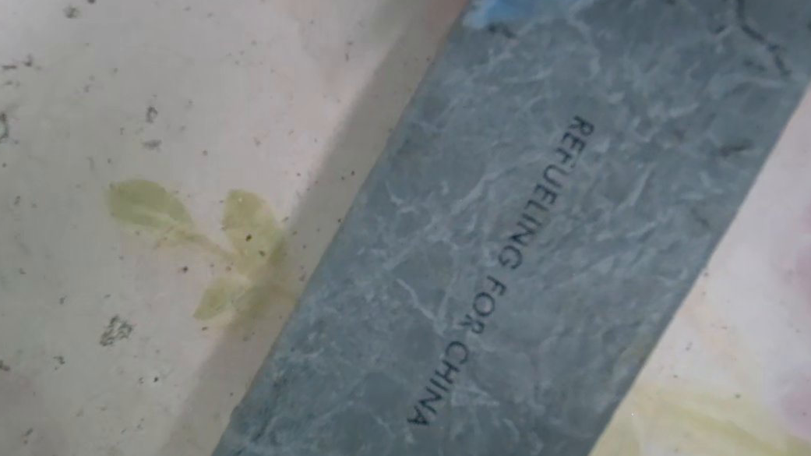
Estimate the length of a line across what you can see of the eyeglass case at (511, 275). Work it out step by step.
Physical size: about 6.5 cm
Endpoints: (362, 187), (648, 357)
Size in pixels = sqrt((648 - 362)^2 + (357 - 187)^2) = 333 px
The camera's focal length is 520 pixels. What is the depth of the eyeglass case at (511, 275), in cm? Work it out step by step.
Depth = focal length * physical size / size in pixels = 520 * 6.5 / 333 = 10.2 cm
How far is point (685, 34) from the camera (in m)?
0.102
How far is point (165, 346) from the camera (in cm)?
14.4
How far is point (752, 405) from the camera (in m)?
0.135
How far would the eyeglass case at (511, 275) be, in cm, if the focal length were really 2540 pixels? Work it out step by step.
Depth = focal length * physical size / size in pixels = 2540 * 6.5 / 333 = 49.6 cm
